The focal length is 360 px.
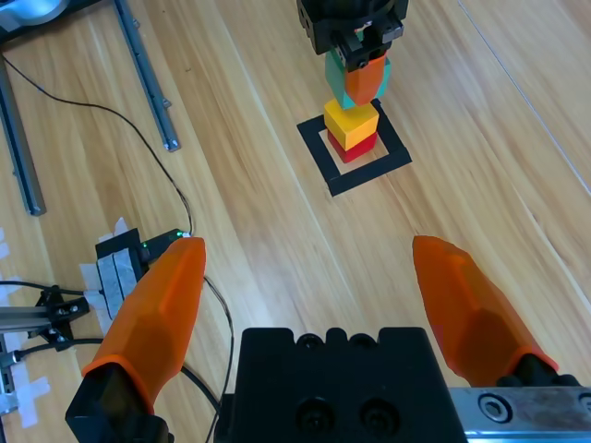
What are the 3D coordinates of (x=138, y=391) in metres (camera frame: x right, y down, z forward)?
(-0.038, 0.039, 0.086)

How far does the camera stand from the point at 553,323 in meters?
0.37

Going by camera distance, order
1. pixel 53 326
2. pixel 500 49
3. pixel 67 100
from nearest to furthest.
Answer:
pixel 53 326 → pixel 500 49 → pixel 67 100

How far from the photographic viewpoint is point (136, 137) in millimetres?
461

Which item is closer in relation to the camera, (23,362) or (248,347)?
(248,347)

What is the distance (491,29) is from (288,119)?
27.7cm

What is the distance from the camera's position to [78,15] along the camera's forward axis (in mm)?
509

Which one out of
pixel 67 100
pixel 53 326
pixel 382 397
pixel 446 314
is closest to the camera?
pixel 382 397

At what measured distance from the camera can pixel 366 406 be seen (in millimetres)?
68

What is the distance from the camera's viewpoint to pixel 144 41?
19.29 inches

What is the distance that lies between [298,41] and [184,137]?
0.638 ft

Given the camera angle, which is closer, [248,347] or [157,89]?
[248,347]

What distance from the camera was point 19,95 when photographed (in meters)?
0.49

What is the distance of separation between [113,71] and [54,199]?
0.19 m

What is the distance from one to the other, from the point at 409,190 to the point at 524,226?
0.421ft

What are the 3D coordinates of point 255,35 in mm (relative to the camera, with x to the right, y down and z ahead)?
(-53, -256, 476)

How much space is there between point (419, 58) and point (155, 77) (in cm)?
33.9

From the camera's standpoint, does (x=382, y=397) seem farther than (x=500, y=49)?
No

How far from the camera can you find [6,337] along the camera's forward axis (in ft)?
1.37

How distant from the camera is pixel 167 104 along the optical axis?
461 millimetres

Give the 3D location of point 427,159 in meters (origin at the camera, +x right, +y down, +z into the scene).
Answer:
(0.153, -0.081, 0.419)

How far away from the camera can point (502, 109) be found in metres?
0.42
